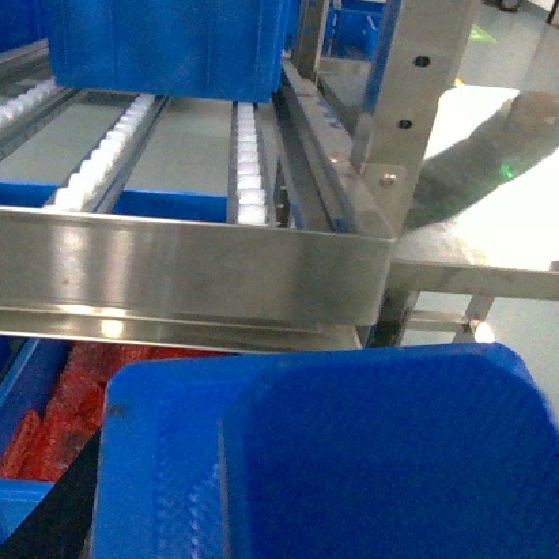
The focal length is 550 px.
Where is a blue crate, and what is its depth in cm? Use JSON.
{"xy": [174, 15], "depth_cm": 71.3}
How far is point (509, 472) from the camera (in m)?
0.068
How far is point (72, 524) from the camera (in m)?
0.081
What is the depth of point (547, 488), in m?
0.065
